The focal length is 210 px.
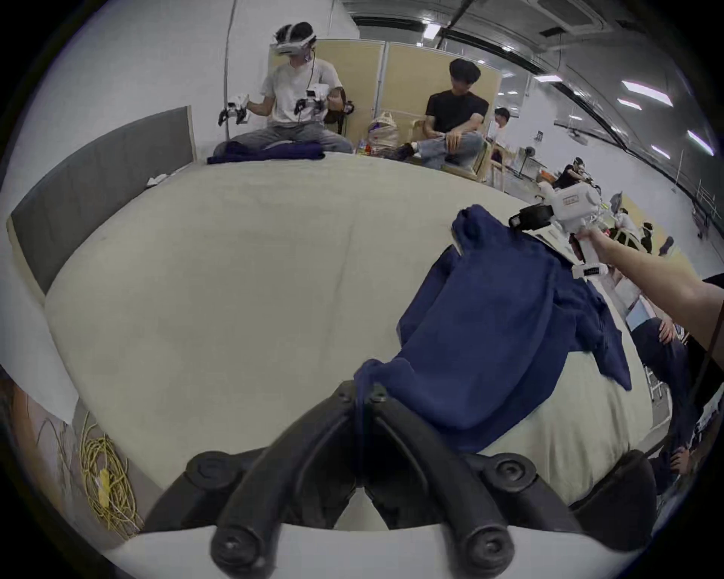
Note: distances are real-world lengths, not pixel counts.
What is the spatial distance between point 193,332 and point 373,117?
1.997 metres

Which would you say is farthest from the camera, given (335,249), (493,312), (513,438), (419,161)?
(419,161)

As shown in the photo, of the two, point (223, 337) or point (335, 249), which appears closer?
point (223, 337)

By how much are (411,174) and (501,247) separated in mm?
519

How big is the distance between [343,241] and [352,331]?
177mm

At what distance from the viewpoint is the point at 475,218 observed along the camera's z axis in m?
0.401

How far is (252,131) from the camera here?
0.987 metres

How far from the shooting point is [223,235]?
35.0cm

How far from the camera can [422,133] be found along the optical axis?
126.6 cm

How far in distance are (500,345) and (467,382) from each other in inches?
3.17

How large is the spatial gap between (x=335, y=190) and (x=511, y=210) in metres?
0.677

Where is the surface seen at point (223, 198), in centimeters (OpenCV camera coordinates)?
(-38.0, -25.4, 47.3)

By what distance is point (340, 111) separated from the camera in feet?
4.276

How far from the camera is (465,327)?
0.759ft

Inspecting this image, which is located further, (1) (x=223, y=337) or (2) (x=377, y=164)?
(2) (x=377, y=164)

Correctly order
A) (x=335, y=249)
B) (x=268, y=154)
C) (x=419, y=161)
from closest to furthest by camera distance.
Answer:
1. (x=335, y=249)
2. (x=268, y=154)
3. (x=419, y=161)

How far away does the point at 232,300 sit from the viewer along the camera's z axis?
25.2cm

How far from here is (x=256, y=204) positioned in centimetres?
44.1

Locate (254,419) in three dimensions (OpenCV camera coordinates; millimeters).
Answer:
(-101, 122, 162)

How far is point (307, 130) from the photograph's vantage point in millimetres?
1002

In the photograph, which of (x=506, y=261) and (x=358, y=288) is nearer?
(x=358, y=288)

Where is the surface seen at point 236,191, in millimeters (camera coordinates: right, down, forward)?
(-360, -284, 503)

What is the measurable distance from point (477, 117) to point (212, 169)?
1565 mm
